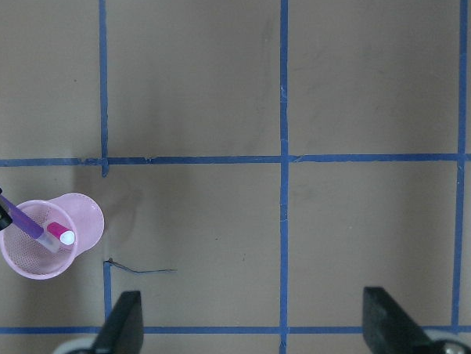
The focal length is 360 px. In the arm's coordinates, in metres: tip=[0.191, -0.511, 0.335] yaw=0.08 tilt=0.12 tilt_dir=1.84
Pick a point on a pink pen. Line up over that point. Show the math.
Pink pen: pixel (59, 230)
Going straight down, the gripper lands at: (238, 209)
Gap right in the image: about -0.207 m
Gap up in the image: about -0.011 m
Image right, in the arm's axes = (cos(yaw), sin(yaw)) = (cos(0.08), sin(0.08)) = (0.997, 0.080)
Image up, in the arm's axes = (-sin(yaw), cos(yaw)) = (-0.080, 0.997)
Move = gap right * image right + gap up * image up = -0.207 * (0.997, 0.080) + (-0.011) * (-0.080, 0.997) = (-0.205, -0.028) m
New position = tip + move = (0.191, -0.511) + (-0.205, -0.028) = (-0.014, -0.539) m
Length of the move = sqrt((-0.205)^2 + (-0.028)^2) = 0.207 m
Lined up to begin with (within 0.02 m)? 0.207 >= 0.02, so no
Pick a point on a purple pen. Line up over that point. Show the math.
Purple pen: pixel (22, 220)
Going straight down, the gripper lands at: (238, 209)
Gap right in the image: about -0.234 m
Gap up in the image: about 0.006 m, ignoring height (the point only appears below the landing spot because of the viewpoint)
Image right, in the arm's axes = (cos(yaw), sin(yaw)) = (cos(0.08), sin(0.08)) = (0.997, 0.080)
Image up, in the arm's axes = (-sin(yaw), cos(yaw)) = (-0.080, 0.997)
Move = gap right * image right + gap up * image up = -0.234 * (0.997, 0.080) + 0.006 * (-0.080, 0.997) = (-0.234, -0.013) m
New position = tip + move = (0.191, -0.511) + (-0.234, -0.013) = (-0.043, -0.524) m
Length of the move = sqrt((-0.234)^2 + (-0.013)^2) = 0.234 m
Lined up to begin with (within 0.02 m)? 0.234 >= 0.02, so no
